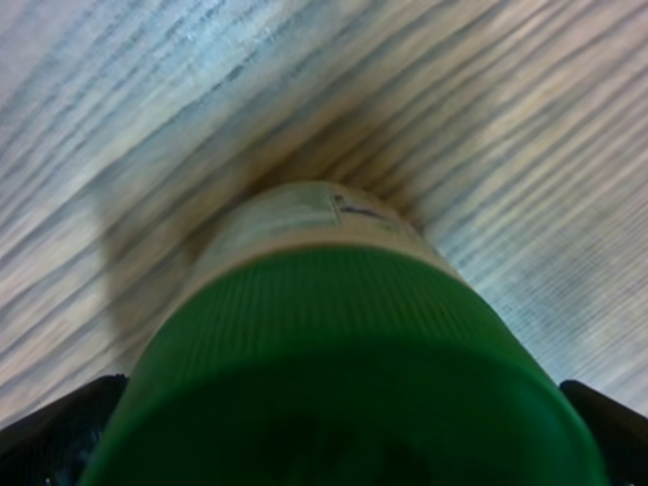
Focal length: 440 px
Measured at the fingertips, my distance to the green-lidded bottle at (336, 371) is 1.7 inches.
